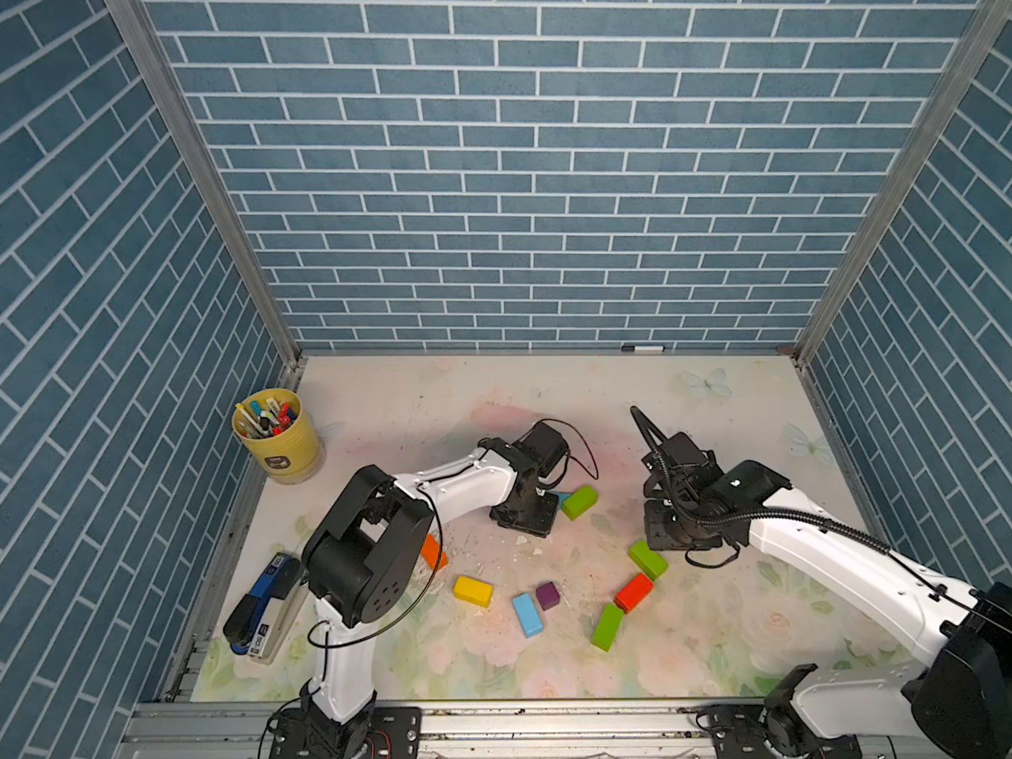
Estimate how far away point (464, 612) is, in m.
0.866
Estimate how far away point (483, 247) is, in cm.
106.1
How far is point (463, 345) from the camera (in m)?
1.269
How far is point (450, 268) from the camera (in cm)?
109.9
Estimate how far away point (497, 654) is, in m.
0.830
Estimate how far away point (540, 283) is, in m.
1.129
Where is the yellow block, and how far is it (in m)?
(478, 593), 0.871 m
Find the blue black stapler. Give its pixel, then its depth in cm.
(257, 625), 81.3 cm
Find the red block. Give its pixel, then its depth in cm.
(628, 599), 85.7 cm
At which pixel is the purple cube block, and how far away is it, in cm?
(549, 596), 86.3 cm
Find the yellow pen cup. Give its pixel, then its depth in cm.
(271, 422), 97.7 cm
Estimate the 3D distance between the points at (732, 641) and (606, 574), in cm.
21.4
